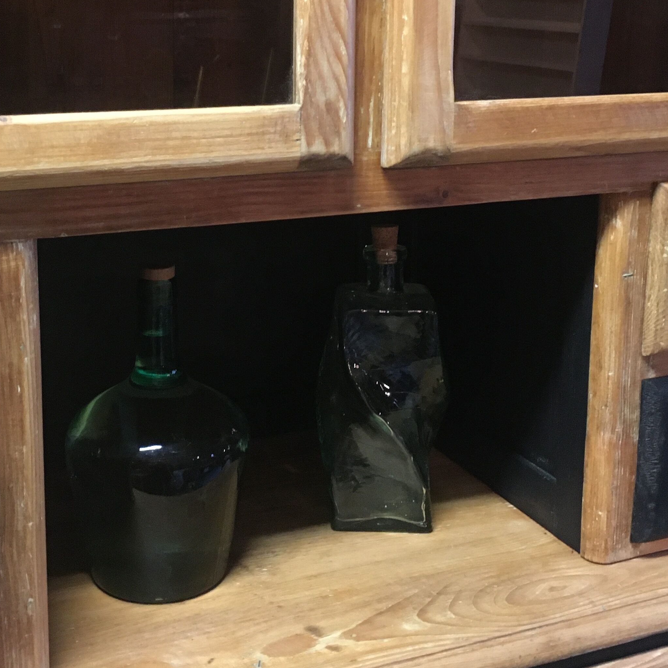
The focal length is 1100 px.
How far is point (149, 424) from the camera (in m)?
0.80
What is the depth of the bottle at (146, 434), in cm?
87.1
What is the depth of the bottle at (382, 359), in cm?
97.4
